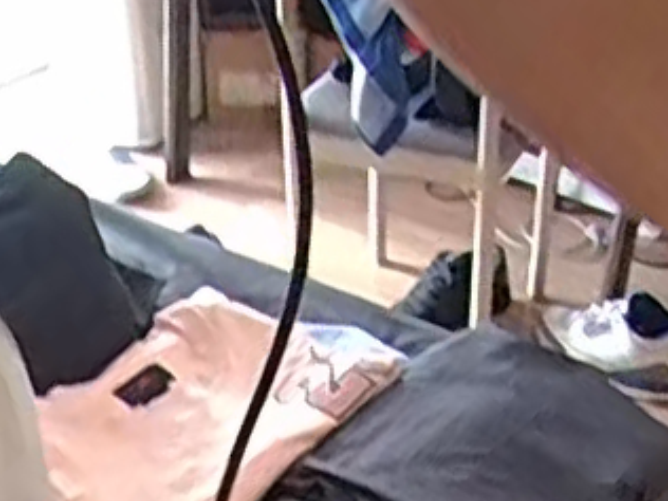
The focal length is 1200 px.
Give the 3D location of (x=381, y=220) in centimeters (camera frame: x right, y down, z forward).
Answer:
(9.0, -5.5, 227.9)

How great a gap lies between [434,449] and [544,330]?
1040mm

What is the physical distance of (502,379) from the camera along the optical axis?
1085 mm

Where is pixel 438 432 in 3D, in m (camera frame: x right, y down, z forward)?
(0.090, 0.156, 1.024)

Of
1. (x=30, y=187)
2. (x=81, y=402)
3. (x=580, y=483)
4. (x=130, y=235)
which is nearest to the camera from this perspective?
(x=580, y=483)

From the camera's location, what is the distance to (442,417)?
1046 millimetres

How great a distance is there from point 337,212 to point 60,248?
1.13 meters

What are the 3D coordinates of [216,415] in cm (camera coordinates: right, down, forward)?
(-11.0, 15.4, 111.5)

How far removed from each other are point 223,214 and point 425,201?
0.43 meters

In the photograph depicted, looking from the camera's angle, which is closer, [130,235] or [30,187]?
[30,187]

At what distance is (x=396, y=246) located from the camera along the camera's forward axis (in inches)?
90.81

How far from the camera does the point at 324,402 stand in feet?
3.62

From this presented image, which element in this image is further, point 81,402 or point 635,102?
point 81,402

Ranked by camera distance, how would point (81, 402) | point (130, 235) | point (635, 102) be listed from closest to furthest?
point (635, 102) < point (81, 402) < point (130, 235)

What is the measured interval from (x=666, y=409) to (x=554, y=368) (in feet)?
2.88

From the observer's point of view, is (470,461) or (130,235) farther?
(130,235)

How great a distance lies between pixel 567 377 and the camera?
1092 mm

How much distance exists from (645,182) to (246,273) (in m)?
1.15

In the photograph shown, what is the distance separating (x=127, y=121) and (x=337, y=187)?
0.59 metres

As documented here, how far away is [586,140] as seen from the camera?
1.121 feet

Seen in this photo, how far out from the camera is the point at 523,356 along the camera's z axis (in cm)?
112.5

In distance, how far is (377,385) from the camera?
111.7 cm

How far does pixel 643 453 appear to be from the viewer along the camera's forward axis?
1037 mm
